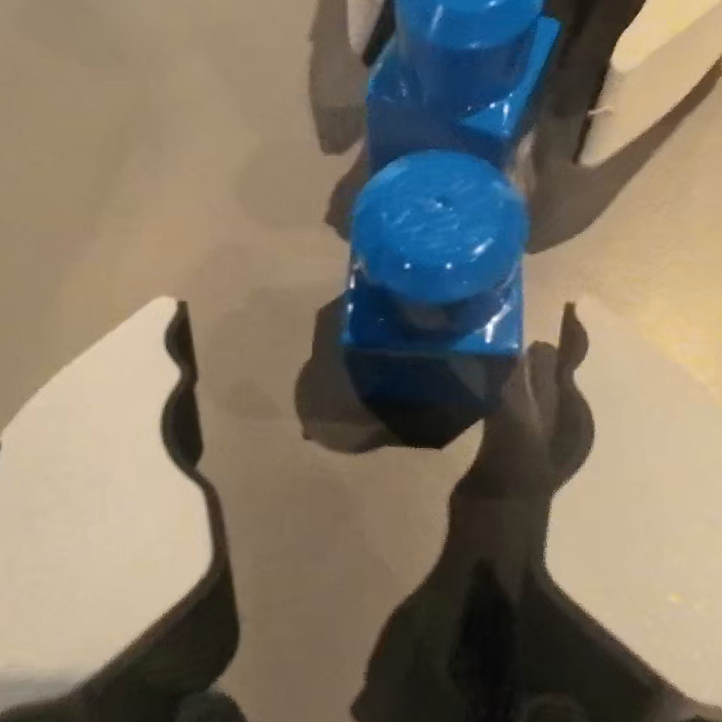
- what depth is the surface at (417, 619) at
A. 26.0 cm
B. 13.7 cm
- B. 13.7 cm
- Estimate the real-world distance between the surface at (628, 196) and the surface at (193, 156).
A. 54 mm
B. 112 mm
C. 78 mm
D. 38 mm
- B. 112 mm
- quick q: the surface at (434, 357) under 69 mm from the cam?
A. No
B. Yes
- A. No
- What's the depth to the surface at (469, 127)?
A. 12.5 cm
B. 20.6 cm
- A. 12.5 cm
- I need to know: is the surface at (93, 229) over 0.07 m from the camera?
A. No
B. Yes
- B. Yes
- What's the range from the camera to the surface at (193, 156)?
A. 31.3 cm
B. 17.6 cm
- B. 17.6 cm
